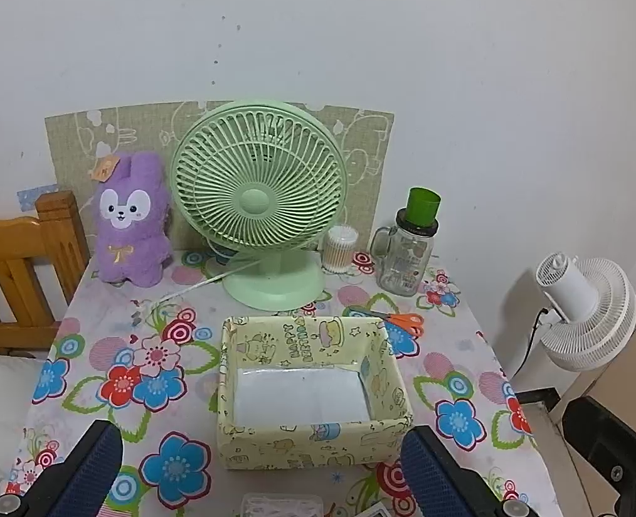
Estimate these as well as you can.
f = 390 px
z offset pixel <561, 454> from pixel <245, 191>: 76.6 cm
z offset pixel <521, 63> from pixel <423, 415>: 12.9 cm
z offset pixel <46, 245> from pixel <202, 5>: 11.7 cm
depth reading for pixel <164, 323>: 55.1 cm
measured distance pixel <521, 63> to pixel <561, 454>: 142.7 cm
distance between pixel <164, 323> and pixel <423, 415>: 40.6 cm
